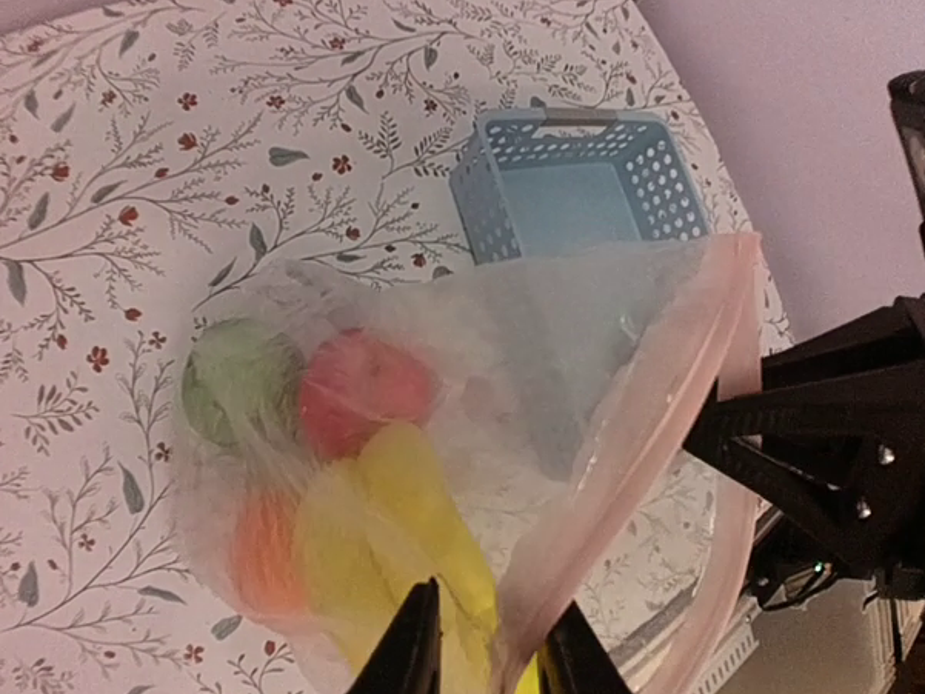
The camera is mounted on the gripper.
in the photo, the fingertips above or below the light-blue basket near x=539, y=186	below
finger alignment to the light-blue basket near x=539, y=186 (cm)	4.6 to the right, 1.2 up
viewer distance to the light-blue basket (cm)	46.6
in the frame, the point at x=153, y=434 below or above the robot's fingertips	above
